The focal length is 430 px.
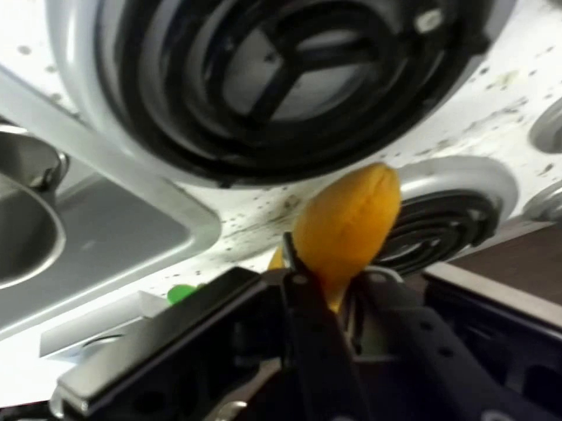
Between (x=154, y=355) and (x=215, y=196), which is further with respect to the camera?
(x=215, y=196)

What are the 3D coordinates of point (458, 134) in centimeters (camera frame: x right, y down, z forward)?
(7.6, -3.3, 19.2)

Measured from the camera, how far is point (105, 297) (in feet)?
0.851

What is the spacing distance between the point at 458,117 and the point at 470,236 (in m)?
0.097

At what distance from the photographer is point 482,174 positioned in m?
0.220

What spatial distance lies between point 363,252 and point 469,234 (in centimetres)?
14.1

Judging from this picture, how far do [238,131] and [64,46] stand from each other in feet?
0.192

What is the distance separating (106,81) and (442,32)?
9.6 cm

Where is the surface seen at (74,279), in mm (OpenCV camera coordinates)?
(-113, 38, 227)

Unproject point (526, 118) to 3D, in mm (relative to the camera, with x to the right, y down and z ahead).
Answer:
(104, -39, 193)

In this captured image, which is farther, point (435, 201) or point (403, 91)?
point (435, 201)

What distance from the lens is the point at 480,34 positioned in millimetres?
131

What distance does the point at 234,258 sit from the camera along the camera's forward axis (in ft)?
0.811

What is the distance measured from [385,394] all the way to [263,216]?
0.134 metres

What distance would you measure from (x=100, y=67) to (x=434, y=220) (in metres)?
0.182

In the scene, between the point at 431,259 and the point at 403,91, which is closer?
the point at 403,91

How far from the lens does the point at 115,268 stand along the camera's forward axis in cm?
22.2

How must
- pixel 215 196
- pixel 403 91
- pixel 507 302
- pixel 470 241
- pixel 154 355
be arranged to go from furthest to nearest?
pixel 470 241, pixel 215 196, pixel 403 91, pixel 507 302, pixel 154 355

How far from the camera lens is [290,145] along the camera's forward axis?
0.155 m

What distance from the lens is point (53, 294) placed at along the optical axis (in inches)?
9.31

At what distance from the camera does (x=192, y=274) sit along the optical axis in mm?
253

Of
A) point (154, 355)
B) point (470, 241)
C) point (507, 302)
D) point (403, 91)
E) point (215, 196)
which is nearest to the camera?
point (154, 355)

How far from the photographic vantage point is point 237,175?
0.517ft
